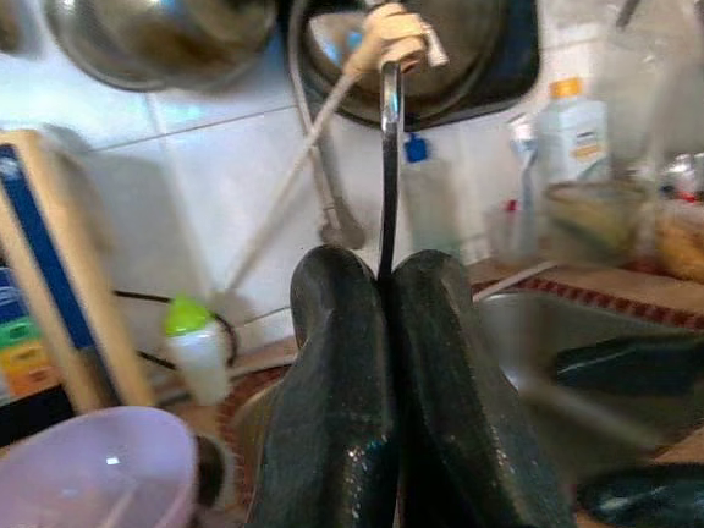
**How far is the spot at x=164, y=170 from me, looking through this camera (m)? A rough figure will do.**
0.55

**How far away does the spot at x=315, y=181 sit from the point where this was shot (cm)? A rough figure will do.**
61

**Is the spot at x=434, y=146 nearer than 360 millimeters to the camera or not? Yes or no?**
no

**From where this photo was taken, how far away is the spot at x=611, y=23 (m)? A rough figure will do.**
0.74

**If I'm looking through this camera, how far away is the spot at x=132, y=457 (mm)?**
342

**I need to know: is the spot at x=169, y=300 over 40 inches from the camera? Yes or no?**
no

